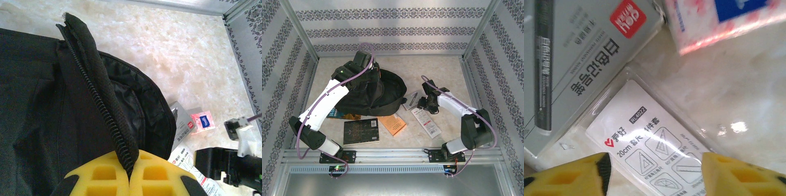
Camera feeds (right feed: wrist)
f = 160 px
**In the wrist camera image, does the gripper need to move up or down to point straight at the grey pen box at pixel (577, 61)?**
Up in the wrist-cam view.

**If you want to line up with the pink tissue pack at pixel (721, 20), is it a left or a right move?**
Pretty sure it's right.

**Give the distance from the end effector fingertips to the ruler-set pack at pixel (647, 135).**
Around 2.1 inches to the ruler-set pack at pixel (647, 135).

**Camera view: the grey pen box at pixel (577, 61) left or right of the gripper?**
Left, no doubt.

